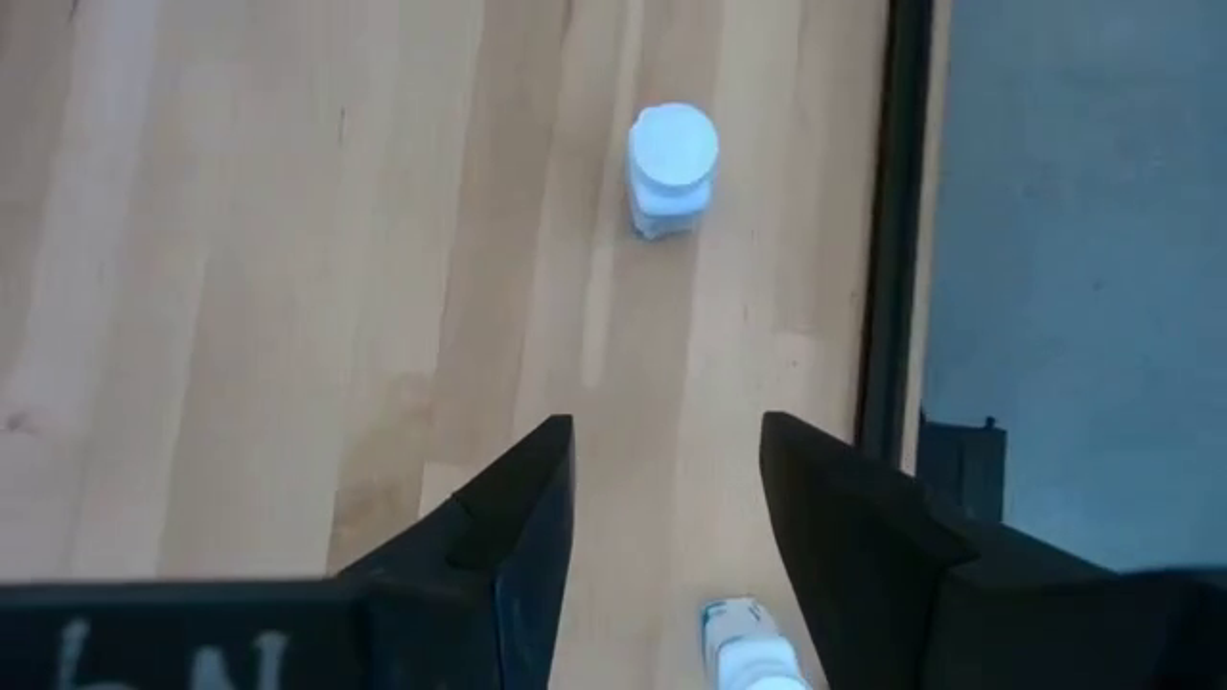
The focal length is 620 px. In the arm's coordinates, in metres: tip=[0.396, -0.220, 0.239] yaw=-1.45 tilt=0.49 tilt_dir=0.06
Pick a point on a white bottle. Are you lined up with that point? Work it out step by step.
White bottle: at (675, 142)
Where the gripper would land: (622, 424)
Gap right in the picture: about 0.022 m
Gap up in the picture: about 0.128 m
Picture right, in the arm's axes = (cos(yaw), sin(yaw)) = (cos(-1.45), sin(-1.45)) = (0.121, -0.993)
Picture up, in the arm's axes = (-sin(yaw), cos(yaw)) = (0.993, 0.121)
Move = gap right * picture right + gap up * picture up = 0.022 * (0.121, -0.993) + 0.128 * (0.993, 0.121) = (0.130, -0.006) m
New position = tip + move = (0.396, -0.220) + (0.130, -0.006) = (0.526, -0.226) m
Distance to move = sqrt(0.130^2 + (-0.006)^2) = 0.130 m
Lined up (within 0.02 m)? 0.130 >= 0.02, so no
